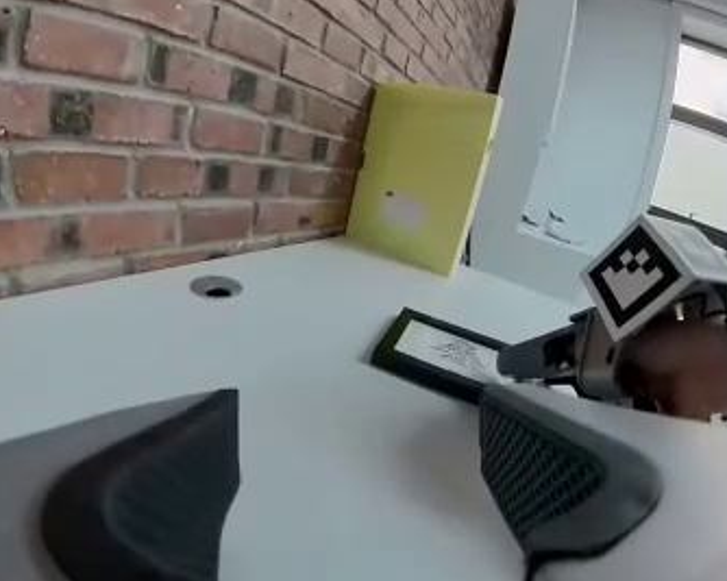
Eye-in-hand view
Length of the straight line joining the surface at (595, 196) and the surface at (549, 85) in millimeters? Leave out the unit.
1022

is the surface at (595, 196) nearer to camera compared to the surface at (388, 347)
True or false?
False

Is the surface at (562, 157) set back farther from the camera than the surface at (434, 390)? True or false?
True

Tell me how far into the scene the surface at (284, 331) sits, measured from the camera. In millimeters, please. Leave out the unit.
311

the depth at the surface at (549, 85) in millimeters? Leave out the unit.
1118

